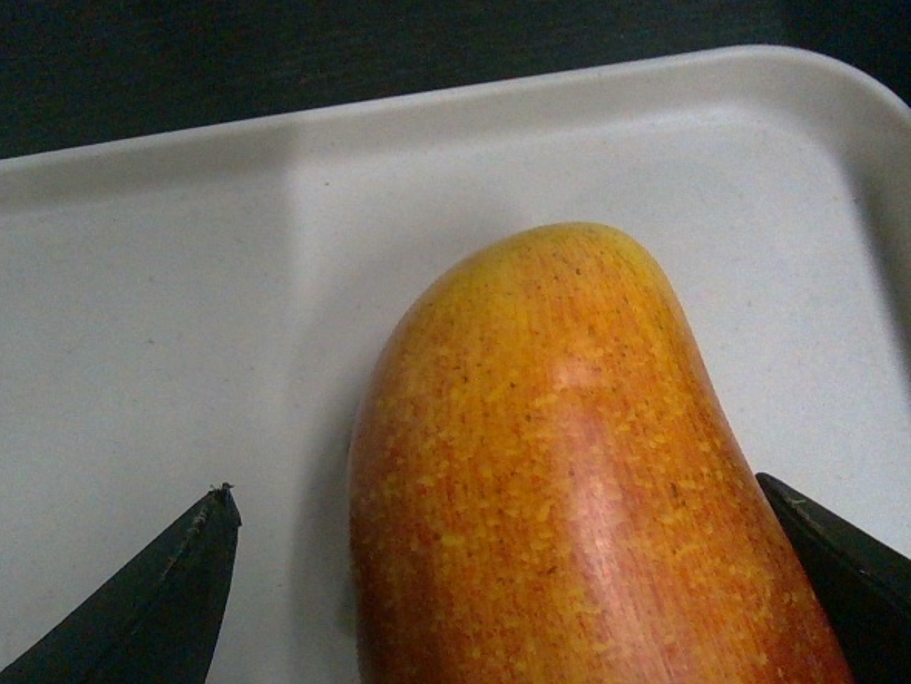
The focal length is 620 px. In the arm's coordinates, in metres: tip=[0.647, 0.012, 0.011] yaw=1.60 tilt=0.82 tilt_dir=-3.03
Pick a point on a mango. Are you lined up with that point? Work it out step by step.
Mango: at (572, 502)
Where the gripper would land if it went straight down: (487, 514)
Offset right in the picture ≈ 0.010 m
Offset up in the picture ≈ -0.001 m
Picture right, in the arm's axes = (cos(yaw), sin(yaw)) = (cos(1.60), sin(1.60)) = (-0.029, 1.000)
Picture up, in the arm's axes = (-sin(yaw), cos(yaw)) = (-1.000, -0.029)
Move = offset right * picture right + offset up * picture up = 0.010 * (-0.029, 1.000) + (-0.001) * (-1.000, -0.029) = (0.001, 0.010) m
Goal = tip + move = (0.647, 0.012) + (0.001, 0.010) = (0.648, 0.022) m
Distance to move = sqrt(0.001^2 + 0.010^2) = 0.010 m
Lined up (within 0.02 m)? 0.010 < 0.02, so yes
